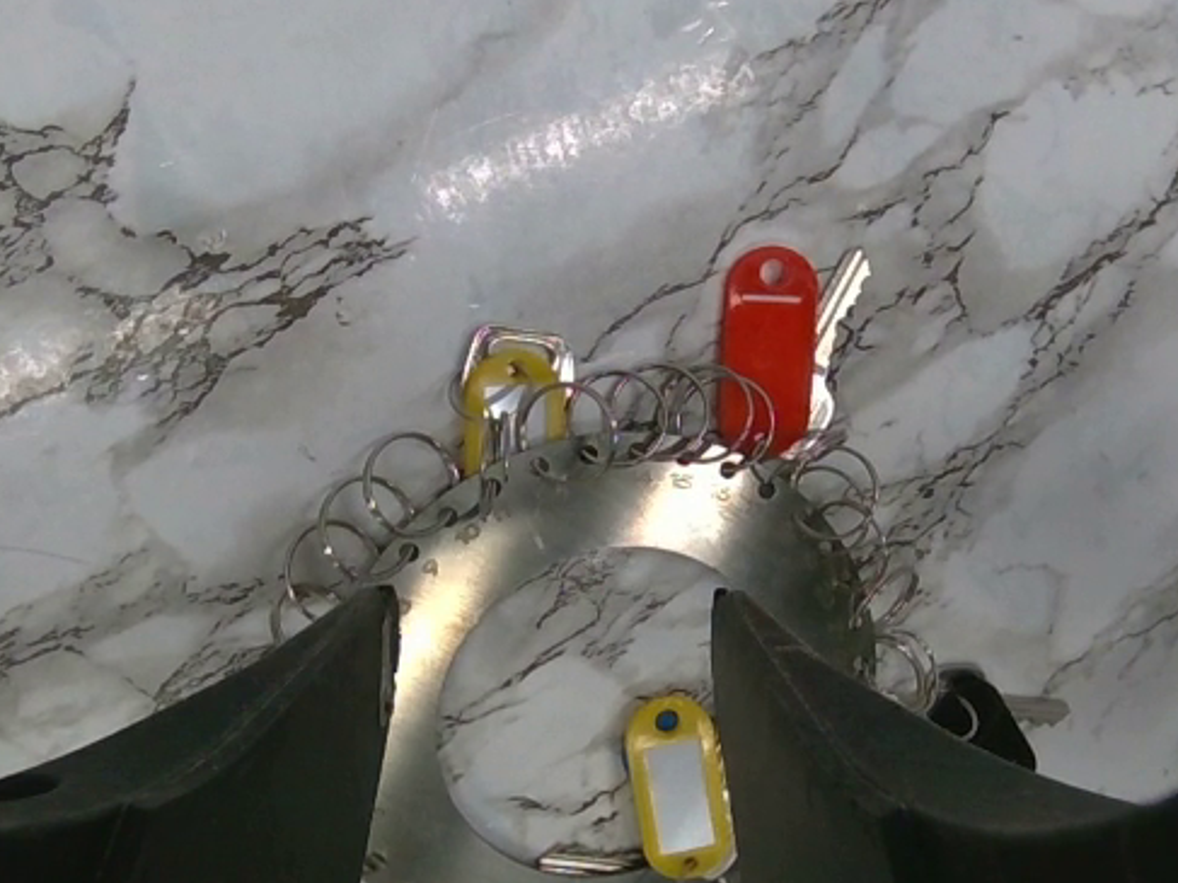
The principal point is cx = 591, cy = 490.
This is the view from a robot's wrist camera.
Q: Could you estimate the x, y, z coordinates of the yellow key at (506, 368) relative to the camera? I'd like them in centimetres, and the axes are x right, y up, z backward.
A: (-1.9, 2.6, -20.7)
